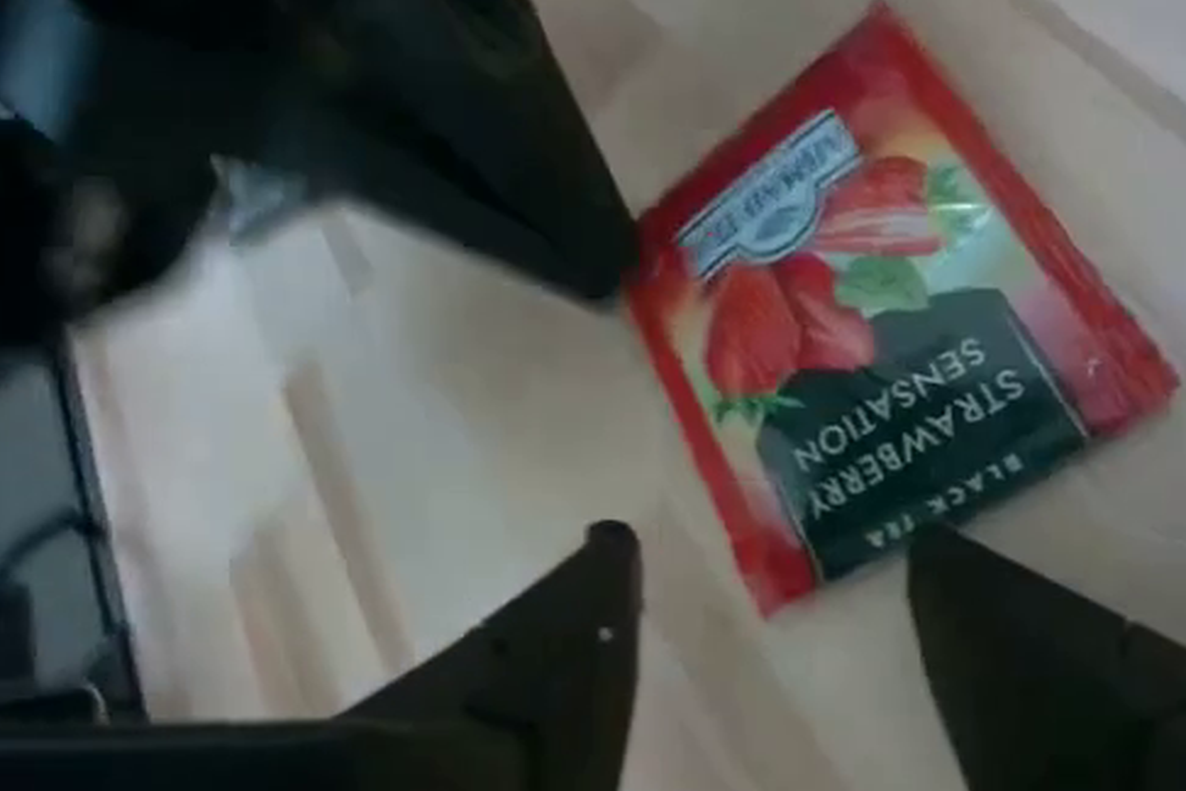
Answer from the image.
Prompt: Tell me the width of the red strawberry sachet near (901, 352) in the real world.
A: 6.5 centimeters
B: 10.6 centimeters
C: 17.4 centimeters
Response: A: 6.5 centimeters

